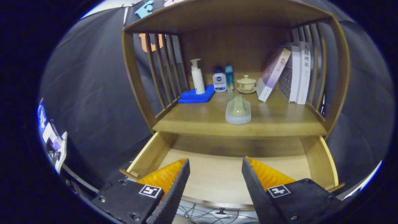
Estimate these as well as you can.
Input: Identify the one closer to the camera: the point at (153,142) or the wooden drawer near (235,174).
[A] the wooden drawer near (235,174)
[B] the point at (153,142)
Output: A
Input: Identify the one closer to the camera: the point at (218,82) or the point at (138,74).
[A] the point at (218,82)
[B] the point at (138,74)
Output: B
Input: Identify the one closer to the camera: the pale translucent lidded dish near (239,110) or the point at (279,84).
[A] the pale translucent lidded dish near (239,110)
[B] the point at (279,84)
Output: A
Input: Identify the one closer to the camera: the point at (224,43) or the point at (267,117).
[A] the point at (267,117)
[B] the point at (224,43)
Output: A
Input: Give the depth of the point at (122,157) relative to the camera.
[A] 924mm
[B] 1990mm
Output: A
